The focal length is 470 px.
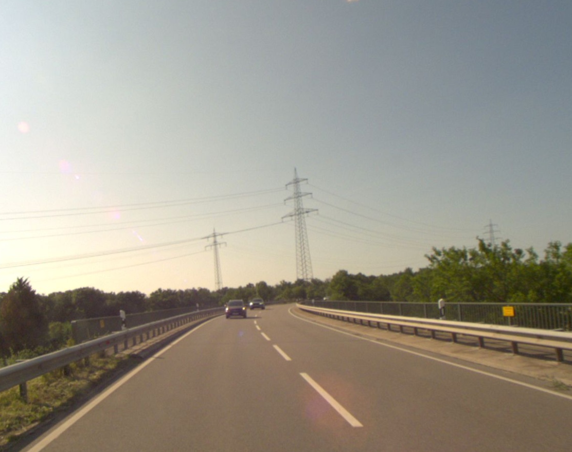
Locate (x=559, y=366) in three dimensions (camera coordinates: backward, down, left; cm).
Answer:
(-935, 265, -495)

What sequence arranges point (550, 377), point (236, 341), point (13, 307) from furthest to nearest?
1. point (13, 307)
2. point (236, 341)
3. point (550, 377)

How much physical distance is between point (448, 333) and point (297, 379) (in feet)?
17.9

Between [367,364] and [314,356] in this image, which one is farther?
[314,356]

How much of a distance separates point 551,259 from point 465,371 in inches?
897

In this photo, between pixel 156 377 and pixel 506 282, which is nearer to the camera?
pixel 156 377

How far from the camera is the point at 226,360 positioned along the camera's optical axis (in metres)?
12.2

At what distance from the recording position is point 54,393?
7345 mm

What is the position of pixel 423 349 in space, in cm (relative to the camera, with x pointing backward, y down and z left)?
(-1335, 344, -366)

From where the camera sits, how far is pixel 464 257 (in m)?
29.9

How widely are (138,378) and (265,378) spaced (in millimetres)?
2701

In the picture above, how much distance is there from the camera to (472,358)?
11.5 meters

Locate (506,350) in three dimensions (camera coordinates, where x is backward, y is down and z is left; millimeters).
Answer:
(-12201, 3107, -5258)

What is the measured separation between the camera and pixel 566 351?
8704 millimetres

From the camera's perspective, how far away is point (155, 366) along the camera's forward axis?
35.7 ft

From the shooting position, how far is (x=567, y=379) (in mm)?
8618

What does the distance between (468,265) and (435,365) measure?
19.7 m

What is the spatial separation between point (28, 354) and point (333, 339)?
4723 cm

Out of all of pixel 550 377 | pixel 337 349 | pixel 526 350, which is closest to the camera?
pixel 550 377

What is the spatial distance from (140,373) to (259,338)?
9118mm

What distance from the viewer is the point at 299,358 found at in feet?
40.6

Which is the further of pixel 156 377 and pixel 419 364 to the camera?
pixel 419 364

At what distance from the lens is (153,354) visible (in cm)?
1301
